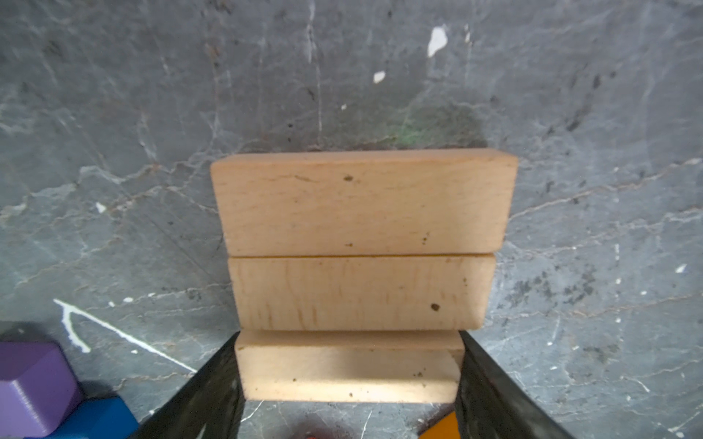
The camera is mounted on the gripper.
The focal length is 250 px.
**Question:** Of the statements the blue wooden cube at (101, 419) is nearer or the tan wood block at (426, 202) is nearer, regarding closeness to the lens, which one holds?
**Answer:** the tan wood block is nearer

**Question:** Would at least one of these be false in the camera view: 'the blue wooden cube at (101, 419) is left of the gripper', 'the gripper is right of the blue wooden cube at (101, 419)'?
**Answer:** no

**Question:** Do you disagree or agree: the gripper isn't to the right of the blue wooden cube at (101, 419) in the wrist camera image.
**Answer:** disagree

